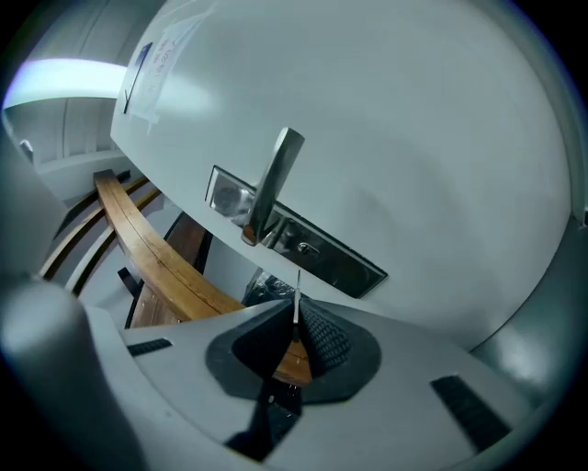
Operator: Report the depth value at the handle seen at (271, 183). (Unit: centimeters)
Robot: approximately 12.0 cm
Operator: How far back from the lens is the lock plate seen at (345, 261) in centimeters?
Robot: approximately 20.6 cm
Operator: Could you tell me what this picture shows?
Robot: A gripper is in front of a pale door with a metal lever handle and plate, with curved wooden rails off to the left.
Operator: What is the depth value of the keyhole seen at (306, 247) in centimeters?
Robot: approximately 21.2 cm
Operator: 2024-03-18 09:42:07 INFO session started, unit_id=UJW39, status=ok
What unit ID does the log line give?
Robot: The unit ID in the log line is UJW39.
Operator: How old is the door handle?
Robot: Can't tell from the photo.
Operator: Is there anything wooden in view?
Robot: Yes, there is something wooden in view.
